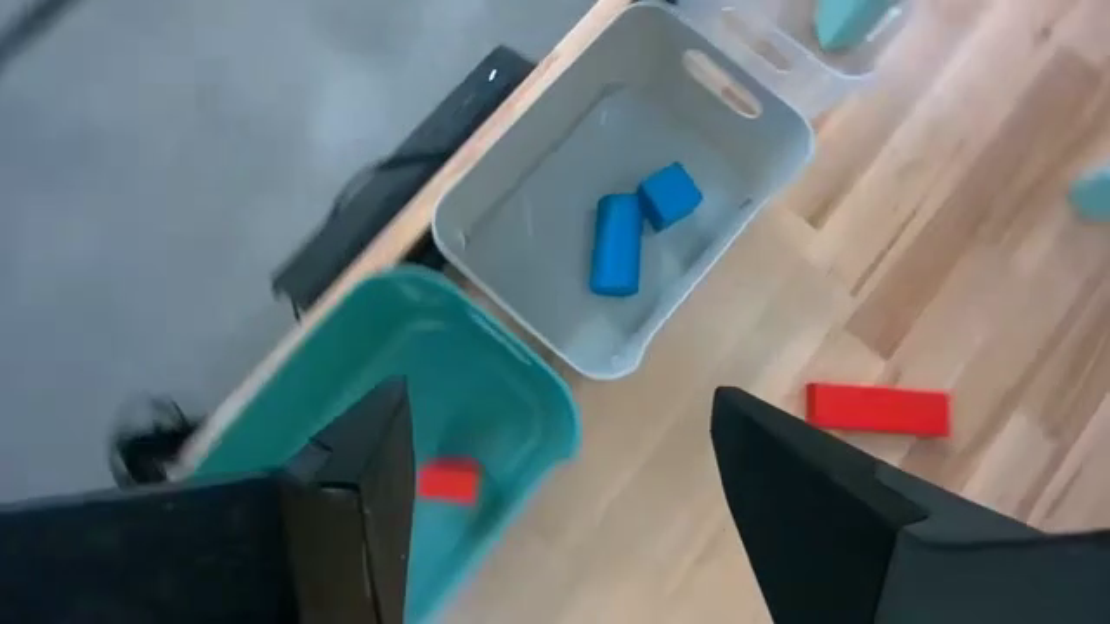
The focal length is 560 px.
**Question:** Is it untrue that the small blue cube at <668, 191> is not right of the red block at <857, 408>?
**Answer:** No.

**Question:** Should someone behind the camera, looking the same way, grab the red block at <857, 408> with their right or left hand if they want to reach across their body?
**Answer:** Left.

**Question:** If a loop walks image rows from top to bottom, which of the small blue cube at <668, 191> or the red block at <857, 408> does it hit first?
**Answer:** The small blue cube.

